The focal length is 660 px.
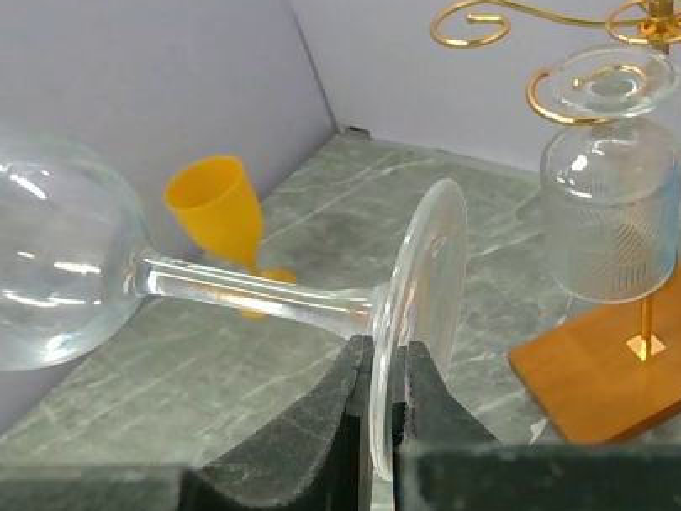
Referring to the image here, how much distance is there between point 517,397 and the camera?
573 mm

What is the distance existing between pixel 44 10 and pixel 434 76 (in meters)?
0.426

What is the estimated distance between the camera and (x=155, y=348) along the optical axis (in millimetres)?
776

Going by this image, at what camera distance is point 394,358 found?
12.8 centimetres

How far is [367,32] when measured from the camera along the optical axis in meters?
0.843

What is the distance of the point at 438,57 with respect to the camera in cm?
78.9

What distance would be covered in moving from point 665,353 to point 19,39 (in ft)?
2.214

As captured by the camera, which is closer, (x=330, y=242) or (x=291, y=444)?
(x=291, y=444)

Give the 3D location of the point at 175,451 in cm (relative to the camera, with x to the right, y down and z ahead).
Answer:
(-15.9, 19.0, 65.8)

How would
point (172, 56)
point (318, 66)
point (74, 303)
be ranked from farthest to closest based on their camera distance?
point (318, 66) > point (172, 56) > point (74, 303)

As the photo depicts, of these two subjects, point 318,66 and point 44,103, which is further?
point 318,66

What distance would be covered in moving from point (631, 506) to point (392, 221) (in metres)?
0.776

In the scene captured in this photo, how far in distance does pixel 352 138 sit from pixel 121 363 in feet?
1.446

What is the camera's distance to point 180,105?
0.831 m

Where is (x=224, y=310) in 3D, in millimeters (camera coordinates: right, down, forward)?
(-133, 64, 786)

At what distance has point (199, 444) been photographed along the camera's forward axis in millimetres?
655

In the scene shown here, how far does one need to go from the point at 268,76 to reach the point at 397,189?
0.784 feet

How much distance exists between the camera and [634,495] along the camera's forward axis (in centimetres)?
3.2

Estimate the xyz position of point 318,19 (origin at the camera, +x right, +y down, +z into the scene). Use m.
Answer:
(-0.027, -0.312, 0.888)

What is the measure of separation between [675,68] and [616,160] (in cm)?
4.6

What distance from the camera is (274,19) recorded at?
2.931ft

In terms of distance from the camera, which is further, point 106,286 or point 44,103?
point 44,103

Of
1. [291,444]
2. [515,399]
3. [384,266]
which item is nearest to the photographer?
[291,444]
